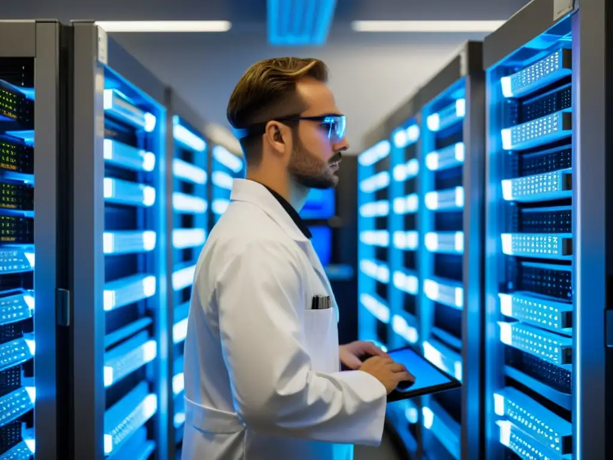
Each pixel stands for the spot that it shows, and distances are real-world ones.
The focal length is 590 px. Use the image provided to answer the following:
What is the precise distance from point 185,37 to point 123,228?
9.86 ft

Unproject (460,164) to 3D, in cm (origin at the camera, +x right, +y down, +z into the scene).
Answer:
(68, -29, 258)

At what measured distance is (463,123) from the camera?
96.1 inches

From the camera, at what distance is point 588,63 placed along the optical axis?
151 centimetres

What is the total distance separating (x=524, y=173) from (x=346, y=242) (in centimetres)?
303

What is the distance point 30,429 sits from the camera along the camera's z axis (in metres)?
2.01

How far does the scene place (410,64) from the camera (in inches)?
207

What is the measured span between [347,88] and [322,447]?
13.6 ft

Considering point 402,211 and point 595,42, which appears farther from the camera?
point 402,211

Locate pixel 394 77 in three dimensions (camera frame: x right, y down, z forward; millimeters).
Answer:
(787, -1368, 5258)

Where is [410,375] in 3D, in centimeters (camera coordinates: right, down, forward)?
(27, 37, 150)

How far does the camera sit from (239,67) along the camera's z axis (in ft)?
16.9

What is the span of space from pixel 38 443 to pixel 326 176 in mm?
1323

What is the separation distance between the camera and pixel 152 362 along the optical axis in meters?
2.88

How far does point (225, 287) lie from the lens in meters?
1.28

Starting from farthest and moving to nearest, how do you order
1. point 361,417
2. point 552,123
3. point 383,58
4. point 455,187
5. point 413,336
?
point 383,58, point 413,336, point 455,187, point 552,123, point 361,417

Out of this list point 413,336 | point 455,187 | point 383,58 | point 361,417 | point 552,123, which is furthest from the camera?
point 383,58

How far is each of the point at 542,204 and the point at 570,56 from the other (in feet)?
1.85

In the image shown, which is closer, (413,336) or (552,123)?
(552,123)

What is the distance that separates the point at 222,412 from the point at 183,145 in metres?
2.35

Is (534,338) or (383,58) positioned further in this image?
(383,58)

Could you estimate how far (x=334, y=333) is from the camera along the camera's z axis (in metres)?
1.58

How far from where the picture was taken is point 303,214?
500 centimetres
